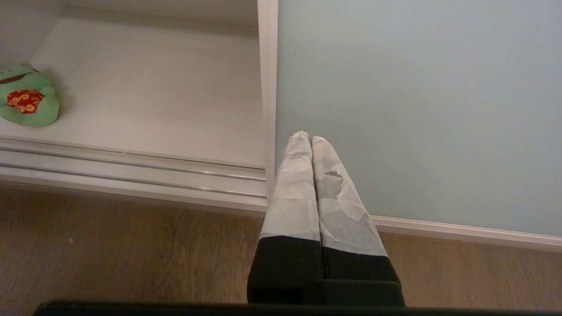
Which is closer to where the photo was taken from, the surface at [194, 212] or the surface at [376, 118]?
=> The surface at [376, 118].
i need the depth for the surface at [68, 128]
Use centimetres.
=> 71.1 cm.
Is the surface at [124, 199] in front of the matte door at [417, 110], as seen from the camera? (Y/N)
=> N.
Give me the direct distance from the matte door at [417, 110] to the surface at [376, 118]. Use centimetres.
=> 4.3 cm.
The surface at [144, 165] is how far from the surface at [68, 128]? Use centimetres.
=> 22.6 cm.
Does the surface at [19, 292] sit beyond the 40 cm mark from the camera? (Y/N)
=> Y.
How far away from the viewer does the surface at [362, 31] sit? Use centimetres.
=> 22.1 cm.
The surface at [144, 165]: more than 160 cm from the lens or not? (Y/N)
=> N.
